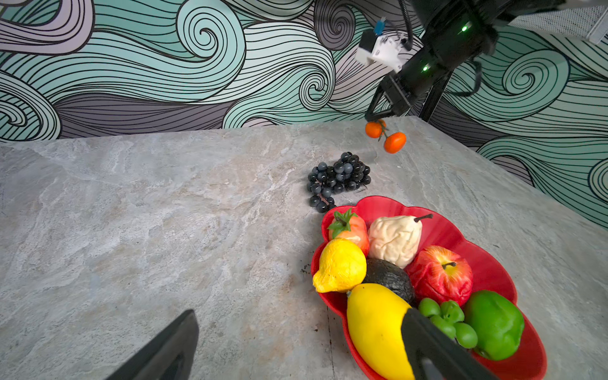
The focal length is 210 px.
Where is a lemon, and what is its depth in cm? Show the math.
Position in the image: (343, 265)
Edges: (319, 265), (366, 265)
Apparent size = 366 - 319 = 47 px
True size ≈ 5.0 cm
Distance = focal length × true size / apparent size = 210 × 5.0 / 47 = 22.3 cm
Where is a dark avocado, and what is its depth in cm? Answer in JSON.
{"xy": [385, 273], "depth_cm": 25.0}
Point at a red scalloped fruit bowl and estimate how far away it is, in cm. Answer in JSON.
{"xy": [524, 366], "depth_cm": 20.8}
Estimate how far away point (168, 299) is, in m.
0.254
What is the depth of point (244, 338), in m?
0.236
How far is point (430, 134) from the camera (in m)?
0.687
